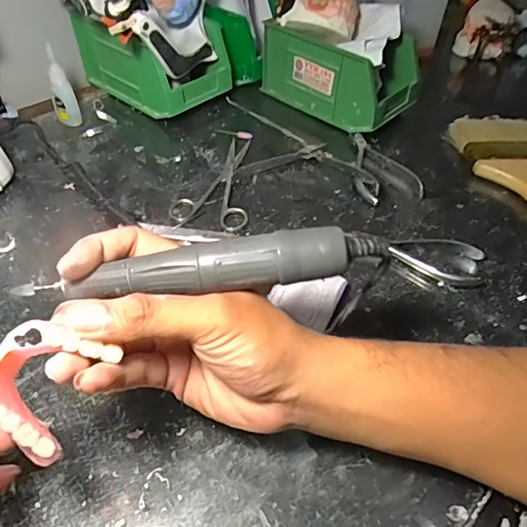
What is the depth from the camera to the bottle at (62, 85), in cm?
50.3
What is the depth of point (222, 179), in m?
0.463
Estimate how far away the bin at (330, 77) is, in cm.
56.0
